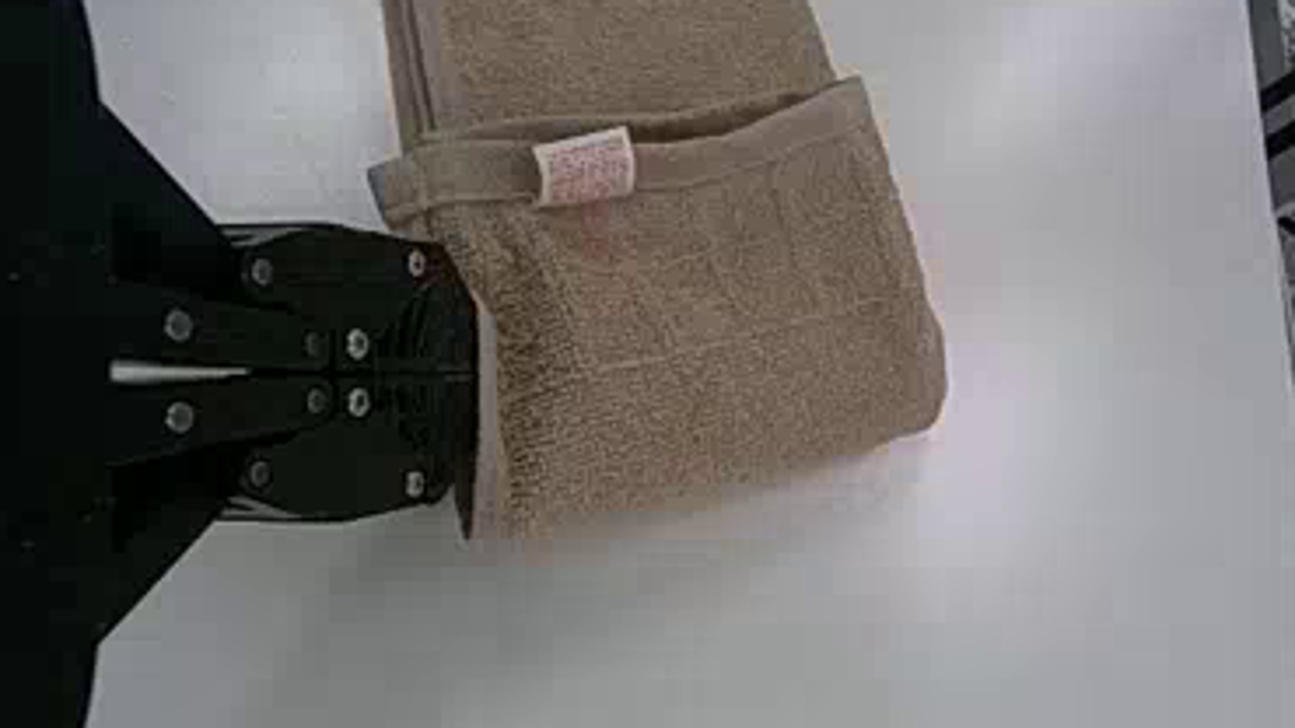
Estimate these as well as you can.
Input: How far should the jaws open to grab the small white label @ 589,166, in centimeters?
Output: 1.9 centimeters
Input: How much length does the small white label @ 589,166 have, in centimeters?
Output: 2.9 centimeters
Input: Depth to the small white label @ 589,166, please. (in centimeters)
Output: 23.9 centimeters
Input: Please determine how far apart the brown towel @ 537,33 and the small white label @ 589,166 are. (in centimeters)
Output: 7.1 centimeters
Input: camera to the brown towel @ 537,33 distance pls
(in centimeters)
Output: 27.2 centimeters
